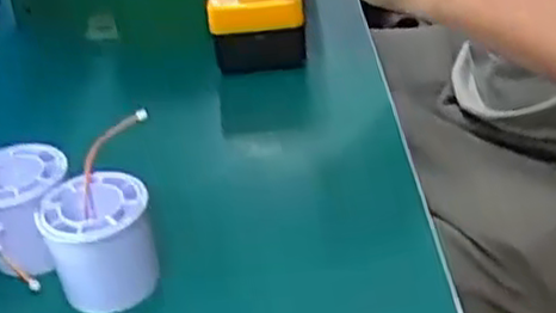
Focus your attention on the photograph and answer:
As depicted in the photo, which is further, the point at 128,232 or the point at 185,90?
the point at 185,90

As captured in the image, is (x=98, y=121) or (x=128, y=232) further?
(x=98, y=121)

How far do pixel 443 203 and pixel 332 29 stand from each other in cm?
22.0

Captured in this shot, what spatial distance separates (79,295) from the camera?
1.438ft

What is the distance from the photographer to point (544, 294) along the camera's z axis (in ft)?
2.349

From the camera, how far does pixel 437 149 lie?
0.802m

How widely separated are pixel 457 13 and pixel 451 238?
21.7 cm

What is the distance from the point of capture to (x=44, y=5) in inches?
28.96

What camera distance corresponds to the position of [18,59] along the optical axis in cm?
75.9

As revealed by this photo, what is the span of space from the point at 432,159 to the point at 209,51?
0.809ft

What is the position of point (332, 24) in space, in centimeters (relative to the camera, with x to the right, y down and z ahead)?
(4.0, -9.7, 62.9)

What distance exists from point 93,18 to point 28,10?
0.063 metres

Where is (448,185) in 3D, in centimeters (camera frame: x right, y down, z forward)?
(15.1, 2.6, 76.0)

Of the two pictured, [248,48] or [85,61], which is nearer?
[248,48]

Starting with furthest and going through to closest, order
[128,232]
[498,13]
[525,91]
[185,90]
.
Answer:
[525,91]
[185,90]
[498,13]
[128,232]

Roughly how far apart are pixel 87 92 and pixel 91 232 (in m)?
0.345

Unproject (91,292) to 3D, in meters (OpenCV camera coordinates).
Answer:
(-0.093, 0.068, 0.436)

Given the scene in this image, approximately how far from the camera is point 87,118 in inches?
29.69

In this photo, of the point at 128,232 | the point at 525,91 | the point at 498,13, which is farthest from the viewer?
the point at 525,91

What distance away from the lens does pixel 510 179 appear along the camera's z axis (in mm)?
763

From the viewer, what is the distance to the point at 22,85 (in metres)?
0.762

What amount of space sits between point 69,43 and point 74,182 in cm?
31.8

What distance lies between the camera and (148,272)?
441 mm
